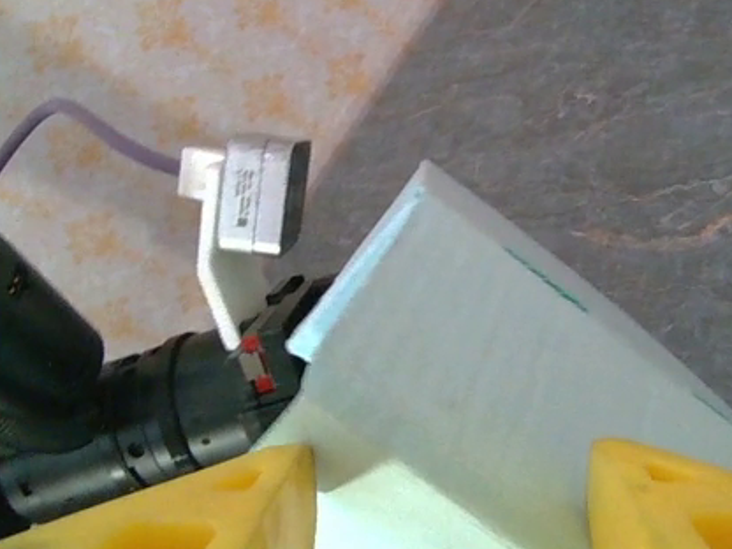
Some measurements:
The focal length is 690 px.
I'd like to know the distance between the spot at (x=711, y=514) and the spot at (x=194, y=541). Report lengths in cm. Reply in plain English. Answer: The distance separating the spot at (x=711, y=514) and the spot at (x=194, y=541) is roughly 5.4 centimetres.
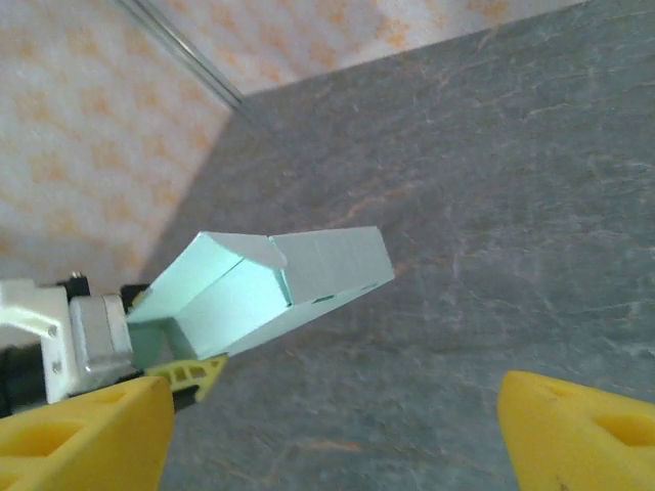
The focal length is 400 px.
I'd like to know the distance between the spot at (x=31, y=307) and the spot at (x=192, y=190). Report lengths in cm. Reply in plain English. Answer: The distance separating the spot at (x=31, y=307) and the spot at (x=192, y=190) is roughly 62.3 centimetres.
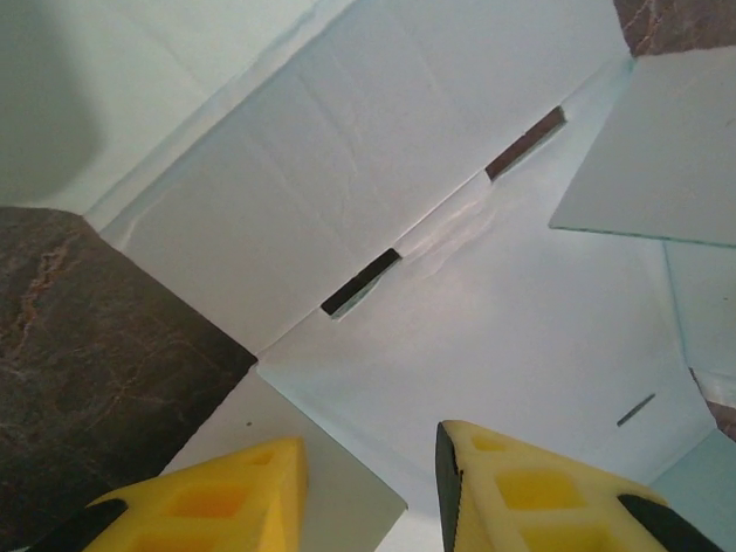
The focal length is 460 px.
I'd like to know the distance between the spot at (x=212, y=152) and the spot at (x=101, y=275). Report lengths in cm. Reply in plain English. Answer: The distance separating the spot at (x=212, y=152) and the spot at (x=101, y=275) is roughly 3.7 centimetres.
